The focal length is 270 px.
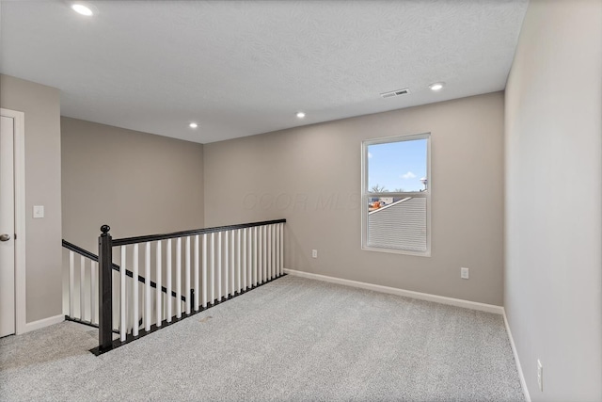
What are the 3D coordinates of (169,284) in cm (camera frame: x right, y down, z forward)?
(-135, 86, 277)

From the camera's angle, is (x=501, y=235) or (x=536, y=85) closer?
(x=536, y=85)

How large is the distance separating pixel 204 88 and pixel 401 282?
332 cm

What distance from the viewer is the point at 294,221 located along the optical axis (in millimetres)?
4469

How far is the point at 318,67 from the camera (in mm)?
2426

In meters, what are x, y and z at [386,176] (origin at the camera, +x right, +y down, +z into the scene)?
(1.17, -0.33, 3.70)

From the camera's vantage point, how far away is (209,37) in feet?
6.39

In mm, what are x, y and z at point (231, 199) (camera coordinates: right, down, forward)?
(-1368, -37, 5352)

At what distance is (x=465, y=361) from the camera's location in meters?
2.05

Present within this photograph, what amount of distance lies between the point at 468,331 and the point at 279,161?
11.2ft

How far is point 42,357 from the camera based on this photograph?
2.14 m

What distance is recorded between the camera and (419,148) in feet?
11.3

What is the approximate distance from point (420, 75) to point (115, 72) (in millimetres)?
2845

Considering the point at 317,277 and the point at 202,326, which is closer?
the point at 202,326

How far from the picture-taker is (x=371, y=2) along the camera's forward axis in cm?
160

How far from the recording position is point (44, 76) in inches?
101

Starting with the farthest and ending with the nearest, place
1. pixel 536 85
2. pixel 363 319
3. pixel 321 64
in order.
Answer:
pixel 363 319, pixel 321 64, pixel 536 85

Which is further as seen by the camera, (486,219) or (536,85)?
(486,219)

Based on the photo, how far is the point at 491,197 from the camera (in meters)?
2.96

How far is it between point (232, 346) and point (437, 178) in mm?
2873

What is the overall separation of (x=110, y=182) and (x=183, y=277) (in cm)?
250

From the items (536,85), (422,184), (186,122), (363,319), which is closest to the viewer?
(536,85)

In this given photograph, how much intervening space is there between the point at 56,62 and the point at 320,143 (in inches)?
120
